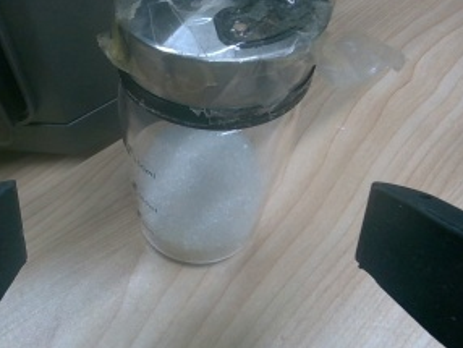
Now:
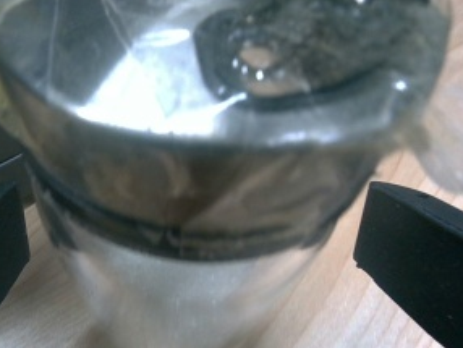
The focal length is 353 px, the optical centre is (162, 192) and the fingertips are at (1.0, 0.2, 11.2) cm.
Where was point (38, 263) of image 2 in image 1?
[98, 197]
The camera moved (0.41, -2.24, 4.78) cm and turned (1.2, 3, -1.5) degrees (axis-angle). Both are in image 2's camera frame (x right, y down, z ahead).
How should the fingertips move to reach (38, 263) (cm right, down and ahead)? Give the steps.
Same point in image 1: (98, 197)
Lens distortion: small
Corrected for the turn = (98, 197) rotated by (-1.2, -3, 1.5) degrees = (78, 203)
Disparity in y = 203 − 263 = -60 px
Pixels from centre = 203 − 192 = 11 px
Depth = (focal length × move down − pixels from centre × move ahead) / disparity = (353 × (-2.24) − 11 × 4.78) / (-60) = (-790.72 − 52.58) / (-60) = -843.3 / (-60) = 14.1 cm
Right of the camera = (x − centre x) × depth / focal length = (38 − 162) × 14.1 / 353 = -5.0 cm
Down from the camera = (y − centre y) × depth / focal length = (263 − 192) × 14.1 / 353 = 2.8 cm
Offset = (right, down, depth) − fingertips = (-5.0, 2.8, 14.1) − (1.0, 0.2, 11.2) = (-6.0, 2.6, 2.9) cm
Would closing now pinch that exact spot? no
